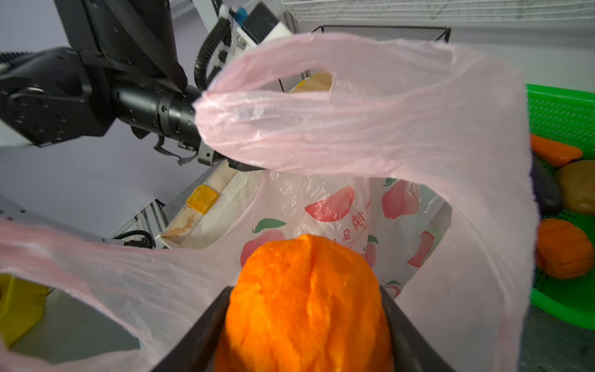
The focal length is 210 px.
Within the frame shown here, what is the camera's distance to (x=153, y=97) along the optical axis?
201mm

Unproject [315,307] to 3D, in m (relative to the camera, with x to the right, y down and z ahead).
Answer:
(0.004, 0.035, 0.062)

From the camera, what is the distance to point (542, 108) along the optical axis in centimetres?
40.0

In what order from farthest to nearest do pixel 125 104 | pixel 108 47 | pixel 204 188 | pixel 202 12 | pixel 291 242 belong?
pixel 202 12 → pixel 204 188 → pixel 125 104 → pixel 108 47 → pixel 291 242

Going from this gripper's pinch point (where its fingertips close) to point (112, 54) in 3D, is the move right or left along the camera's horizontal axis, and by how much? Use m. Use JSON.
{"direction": "left", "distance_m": 0.153}

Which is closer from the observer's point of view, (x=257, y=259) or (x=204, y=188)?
(x=257, y=259)

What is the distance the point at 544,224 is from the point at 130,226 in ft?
3.245

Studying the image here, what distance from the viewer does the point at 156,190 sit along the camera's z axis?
699 millimetres

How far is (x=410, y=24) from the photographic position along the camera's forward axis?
375 millimetres

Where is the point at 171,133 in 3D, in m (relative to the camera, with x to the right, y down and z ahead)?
(-0.133, -0.044, 0.214)

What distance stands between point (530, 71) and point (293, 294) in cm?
58.9

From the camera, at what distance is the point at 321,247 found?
0.075 meters

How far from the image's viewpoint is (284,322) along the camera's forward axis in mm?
60

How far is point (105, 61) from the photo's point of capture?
176 mm

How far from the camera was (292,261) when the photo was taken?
7.1 cm

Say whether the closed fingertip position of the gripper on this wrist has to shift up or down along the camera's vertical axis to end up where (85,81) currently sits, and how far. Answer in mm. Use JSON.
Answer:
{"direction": "up", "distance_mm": 129}

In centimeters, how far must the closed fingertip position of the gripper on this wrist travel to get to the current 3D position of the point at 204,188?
30.1

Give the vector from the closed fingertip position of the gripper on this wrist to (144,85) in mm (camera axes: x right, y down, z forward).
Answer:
(-150, -135, 106)

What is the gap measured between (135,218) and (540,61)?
1089 mm

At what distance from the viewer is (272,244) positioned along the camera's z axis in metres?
0.078

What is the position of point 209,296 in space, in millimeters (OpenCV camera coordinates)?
(-85, 102, 194)

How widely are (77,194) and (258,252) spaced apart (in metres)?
0.780

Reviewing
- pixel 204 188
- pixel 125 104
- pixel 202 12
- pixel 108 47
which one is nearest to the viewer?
pixel 108 47

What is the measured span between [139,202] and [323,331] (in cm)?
82.5

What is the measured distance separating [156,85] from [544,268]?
0.528 m

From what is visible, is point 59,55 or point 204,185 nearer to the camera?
point 59,55

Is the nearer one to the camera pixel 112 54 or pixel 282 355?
pixel 282 355
